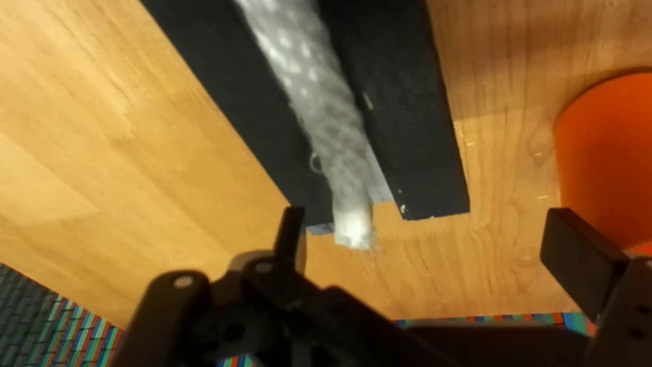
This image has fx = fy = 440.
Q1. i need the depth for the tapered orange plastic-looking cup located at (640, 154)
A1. Around 153 mm

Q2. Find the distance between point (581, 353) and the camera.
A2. Around 82 mm

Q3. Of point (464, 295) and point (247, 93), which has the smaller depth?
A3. Point (247, 93)

